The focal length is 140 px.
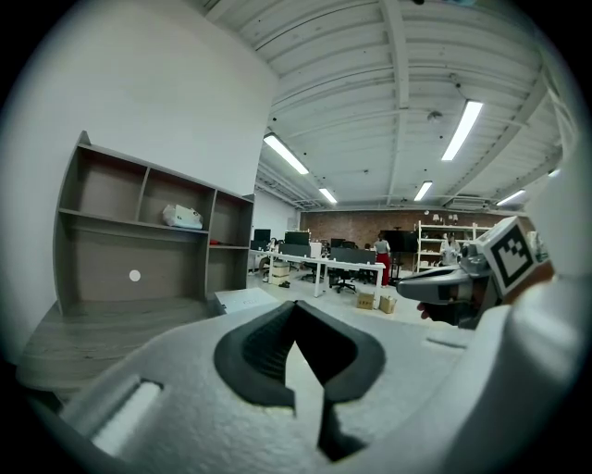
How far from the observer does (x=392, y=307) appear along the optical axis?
1852 millimetres

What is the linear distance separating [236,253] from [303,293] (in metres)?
2.312

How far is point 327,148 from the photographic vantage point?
7.906ft

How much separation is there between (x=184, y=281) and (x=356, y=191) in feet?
15.360

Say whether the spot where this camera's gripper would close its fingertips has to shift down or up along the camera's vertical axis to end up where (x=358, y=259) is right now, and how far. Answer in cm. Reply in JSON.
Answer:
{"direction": "down", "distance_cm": 40.5}

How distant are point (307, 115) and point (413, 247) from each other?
15.374 ft

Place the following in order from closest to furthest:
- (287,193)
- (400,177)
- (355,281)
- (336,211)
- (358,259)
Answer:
1. (358,259)
2. (400,177)
3. (355,281)
4. (287,193)
5. (336,211)

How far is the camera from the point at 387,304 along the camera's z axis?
190.8cm

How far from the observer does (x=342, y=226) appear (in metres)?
5.168

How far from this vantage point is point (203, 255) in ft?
1.929

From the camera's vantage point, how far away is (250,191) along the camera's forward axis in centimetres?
93.5

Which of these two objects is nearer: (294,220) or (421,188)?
(421,188)

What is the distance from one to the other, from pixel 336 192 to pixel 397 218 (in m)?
2.427

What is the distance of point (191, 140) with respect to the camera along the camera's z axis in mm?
547

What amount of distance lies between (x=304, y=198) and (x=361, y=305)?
3.836m

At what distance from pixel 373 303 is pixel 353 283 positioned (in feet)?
5.315

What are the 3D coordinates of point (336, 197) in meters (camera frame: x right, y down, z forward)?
(1.483, -1.305, 4.947)

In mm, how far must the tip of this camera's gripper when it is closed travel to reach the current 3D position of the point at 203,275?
648

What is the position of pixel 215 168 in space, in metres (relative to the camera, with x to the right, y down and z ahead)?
(-0.459, -0.375, 0.699)

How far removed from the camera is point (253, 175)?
0.953 meters

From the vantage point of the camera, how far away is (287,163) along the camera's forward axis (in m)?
3.010

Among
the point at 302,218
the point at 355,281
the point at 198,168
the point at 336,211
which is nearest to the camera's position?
the point at 198,168

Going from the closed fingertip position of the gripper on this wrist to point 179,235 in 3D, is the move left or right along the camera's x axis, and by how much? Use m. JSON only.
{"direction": "left", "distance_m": 0.559}

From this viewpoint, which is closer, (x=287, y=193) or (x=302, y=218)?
(x=287, y=193)

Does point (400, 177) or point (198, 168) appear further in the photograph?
point (400, 177)

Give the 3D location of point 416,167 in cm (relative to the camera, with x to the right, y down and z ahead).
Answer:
(263.8, -144.3, 232.3)

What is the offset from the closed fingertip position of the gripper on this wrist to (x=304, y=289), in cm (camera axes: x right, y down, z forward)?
(19.4, 121.6, 291.2)
